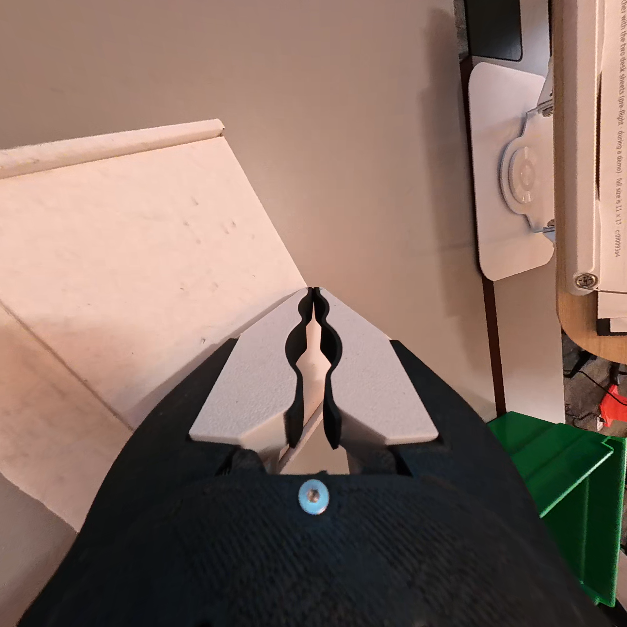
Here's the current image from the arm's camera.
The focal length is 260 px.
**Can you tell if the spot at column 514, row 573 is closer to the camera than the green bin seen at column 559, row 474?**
yes

